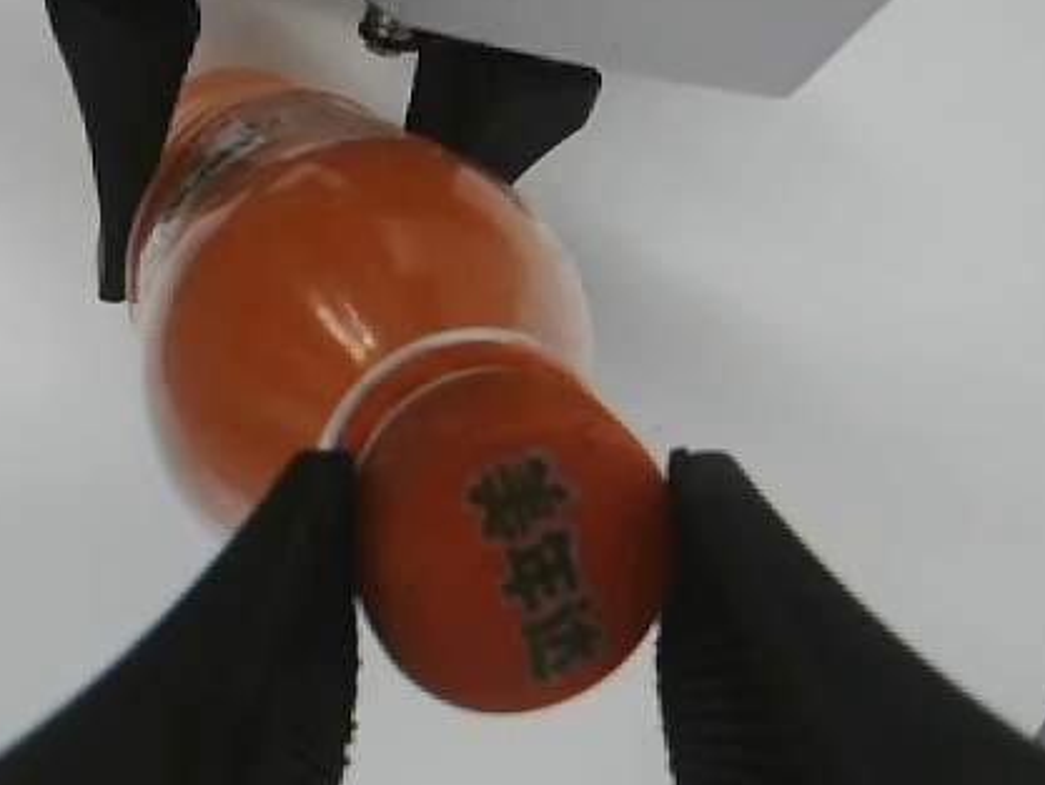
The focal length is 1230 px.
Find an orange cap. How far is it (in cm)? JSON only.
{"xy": [512, 505], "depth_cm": 10.6}
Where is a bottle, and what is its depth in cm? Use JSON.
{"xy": [347, 287], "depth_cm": 14.8}
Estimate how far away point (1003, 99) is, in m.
0.404
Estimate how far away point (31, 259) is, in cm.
31.8
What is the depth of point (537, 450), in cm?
10.7
